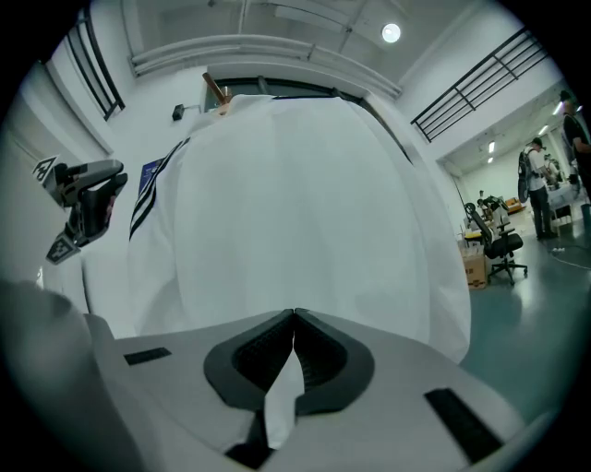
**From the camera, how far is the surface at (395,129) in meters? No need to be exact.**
About 2.2 m from the camera.

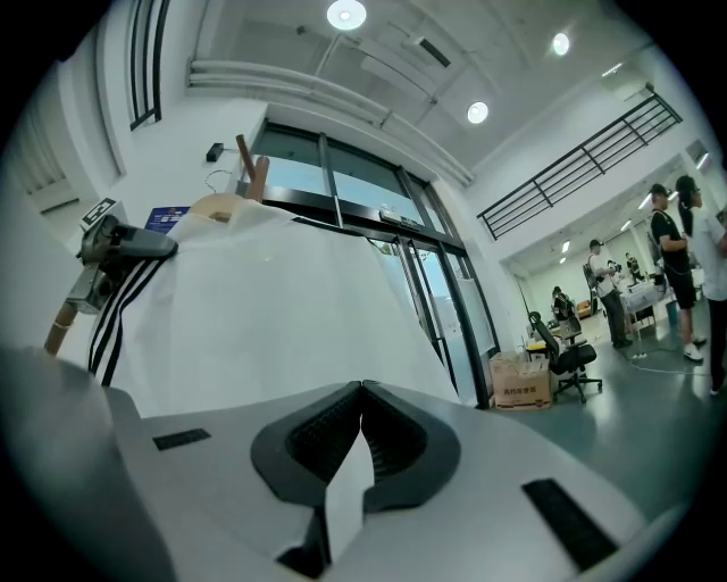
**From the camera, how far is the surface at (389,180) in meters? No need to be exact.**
About 2.8 m from the camera.

